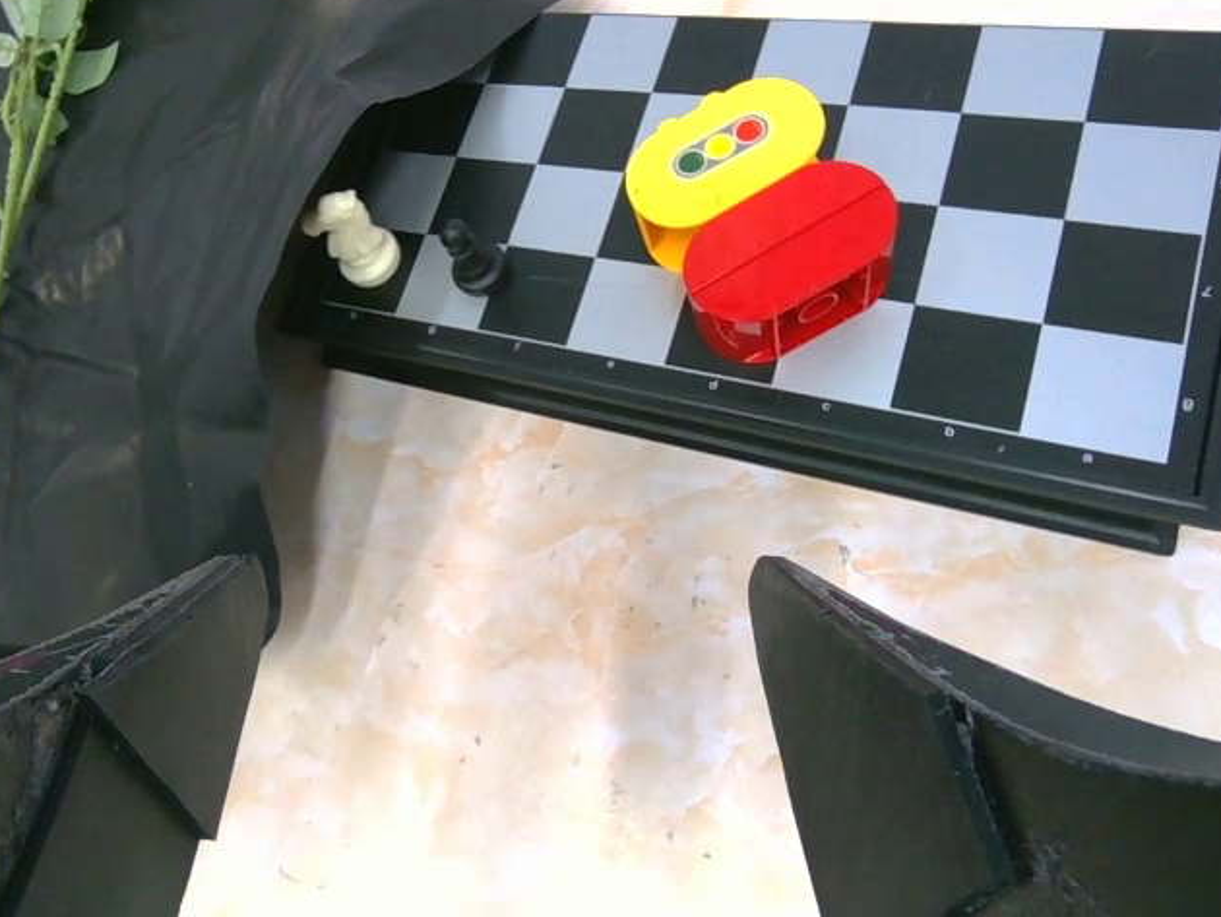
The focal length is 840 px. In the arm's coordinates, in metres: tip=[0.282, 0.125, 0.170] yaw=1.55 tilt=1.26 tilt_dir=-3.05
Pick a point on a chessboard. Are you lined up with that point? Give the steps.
Chessboard: at (1026, 394)
Spot straight below the gripper: (653, 676)
Error right in the image: about 0.121 m
Error up in the image: about 0.071 m
Image right, in the arm's axes = (cos(yaw), sin(yaw)) = (cos(1.55), sin(1.55)) = (0.021, 1.000)
Image up, in the arm's axes = (-sin(yaw), cos(yaw)) = (-1.000, 0.021)
Move = error right * image right + error up * image up = 0.121 * (0.021, 1.000) + 0.071 * (-1.000, 0.021) = (-0.068, 0.122) m
Goal = tip + move = (0.282, 0.125) + (-0.068, 0.122) = (0.214, 0.247) m
Distance to move = sqrt((-0.068)^2 + 0.122^2) = 0.140 m
Lined up (within 0.02 m)? 0.140 >= 0.02, so no
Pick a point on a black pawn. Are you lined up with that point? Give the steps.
Black pawn: at (477, 256)
Spot straight below the gripper: (653, 676)
Error right in the image: about -0.045 m
Error up in the image: about 0.141 m
Image right, in the arm's axes = (cos(yaw), sin(yaw)) = (cos(1.55), sin(1.55)) = (0.021, 1.000)
Image up, in the arm's axes = (-sin(yaw), cos(yaw)) = (-1.000, 0.021)
Move = error right * image right + error up * image up = -0.045 * (0.021, 1.000) + 0.141 * (-1.000, 0.021) = (-0.142, -0.042) m
Goal = tip + move = (0.282, 0.125) + (-0.142, -0.042) = (0.140, 0.083) m
Distance to move = sqrt((-0.142)^2 + (-0.042)^2) = 0.148 m
Lined up (within 0.02 m)? 0.148 >= 0.02, so no
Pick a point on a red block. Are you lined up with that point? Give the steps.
Red block: at (785, 272)
Spot straight below the gripper: (653, 676)
Error right in the image: about 0.058 m
Error up in the image: about 0.103 m
Image right, in the arm's axes = (cos(yaw), sin(yaw)) = (cos(1.55), sin(1.55)) = (0.021, 1.000)
Image up, in the arm's axes = (-sin(yaw), cos(yaw)) = (-1.000, 0.021)
Move = error right * image right + error up * image up = 0.058 * (0.021, 1.000) + 0.103 * (-1.000, 0.021) = (-0.102, 0.060) m
Goal = tip + move = (0.282, 0.125) + (-0.102, 0.060) = (0.180, 0.185) m
Distance to move = sqrt((-0.102)^2 + 0.060^2) = 0.118 m
Lined up (within 0.02 m)? 0.118 >= 0.02, so no
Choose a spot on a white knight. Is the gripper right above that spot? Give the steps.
White knight: at (365, 247)
Spot straight below the gripper: (653, 676)
Error right in the image: about -0.089 m
Error up in the image: about 0.152 m
Image right, in the arm's axes = (cos(yaw), sin(yaw)) = (cos(1.55), sin(1.55)) = (0.021, 1.000)
Image up, in the arm's axes = (-sin(yaw), cos(yaw)) = (-1.000, 0.021)
Move = error right * image right + error up * image up = -0.089 * (0.021, 1.000) + 0.152 * (-1.000, 0.021) = (-0.154, -0.086) m
Goal = tip + move = (0.282, 0.125) + (-0.154, -0.086) = (0.128, 0.039) m
Distance to move = sqrt((-0.154)^2 + (-0.086)^2) = 0.176 m
Lined up (within 0.02 m)? 0.176 >= 0.02, so no
